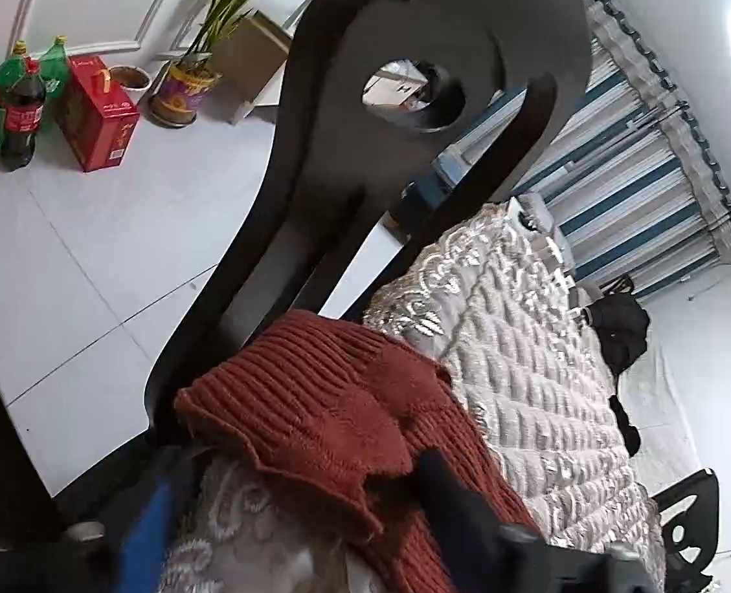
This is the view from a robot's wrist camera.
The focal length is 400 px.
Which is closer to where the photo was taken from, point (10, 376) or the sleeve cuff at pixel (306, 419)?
Closer: the sleeve cuff at pixel (306, 419)
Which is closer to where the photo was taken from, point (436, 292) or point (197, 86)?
Closer: point (436, 292)
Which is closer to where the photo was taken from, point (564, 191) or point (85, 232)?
Closer: point (85, 232)
